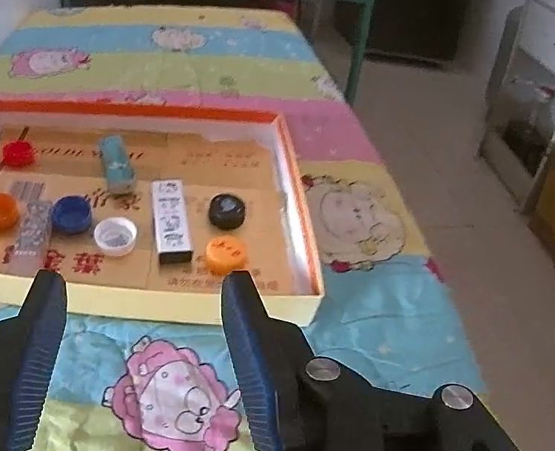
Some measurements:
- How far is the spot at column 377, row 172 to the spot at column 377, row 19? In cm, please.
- 184.1 centimeters
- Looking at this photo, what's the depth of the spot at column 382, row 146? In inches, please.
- 60.5 inches
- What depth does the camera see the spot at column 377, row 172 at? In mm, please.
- 462 millimeters
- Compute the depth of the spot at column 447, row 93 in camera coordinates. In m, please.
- 1.989 meters
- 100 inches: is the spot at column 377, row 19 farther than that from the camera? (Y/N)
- N
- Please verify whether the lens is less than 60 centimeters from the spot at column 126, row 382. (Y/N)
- Y
